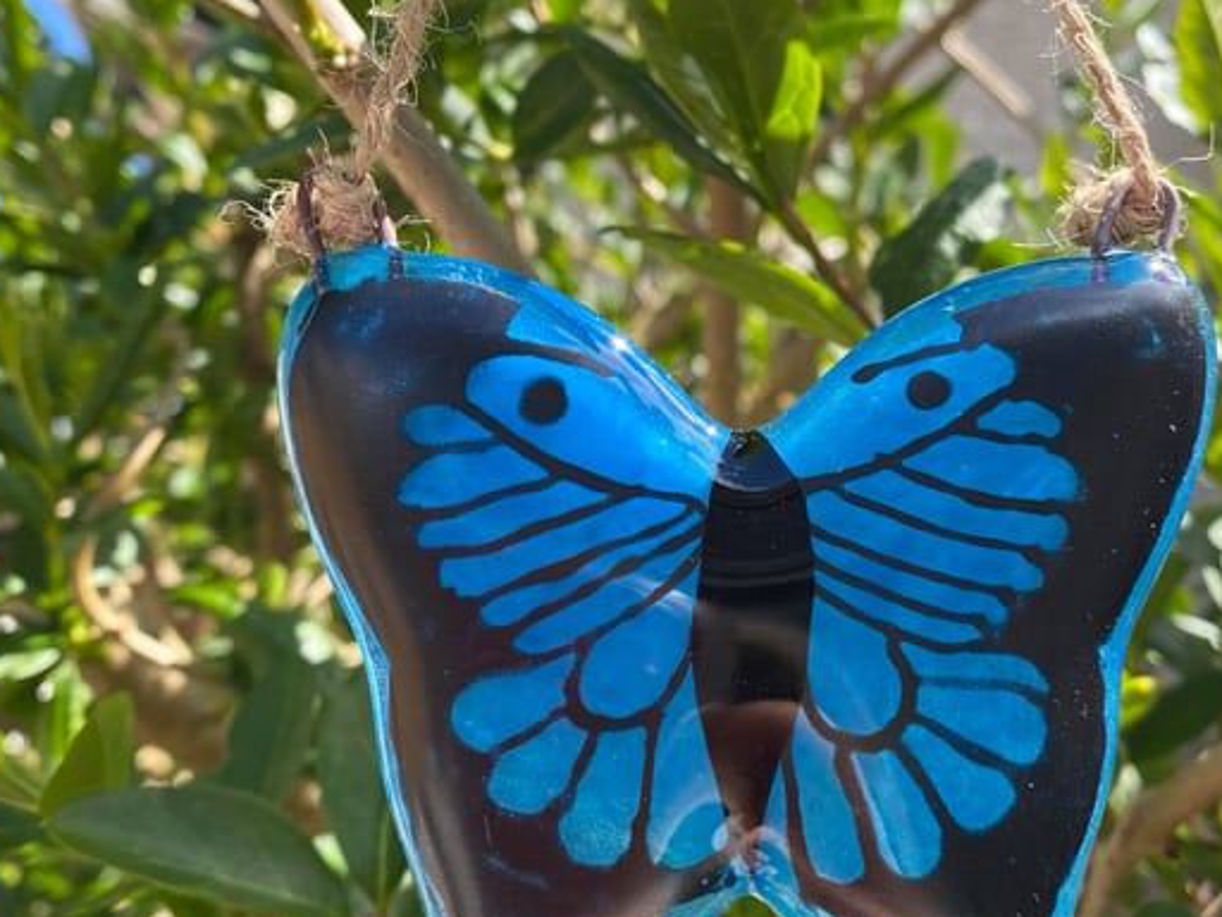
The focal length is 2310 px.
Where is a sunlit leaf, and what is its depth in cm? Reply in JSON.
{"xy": [206, 848], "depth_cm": 32.0}
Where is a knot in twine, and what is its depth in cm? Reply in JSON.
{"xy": [328, 213], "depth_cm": 27.6}
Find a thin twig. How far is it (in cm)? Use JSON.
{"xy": [328, 10], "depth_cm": 32.2}
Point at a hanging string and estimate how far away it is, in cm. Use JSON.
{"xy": [387, 79], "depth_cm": 26.9}
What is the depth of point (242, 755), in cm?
36.8
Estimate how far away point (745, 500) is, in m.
0.279
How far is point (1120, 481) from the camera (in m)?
0.272
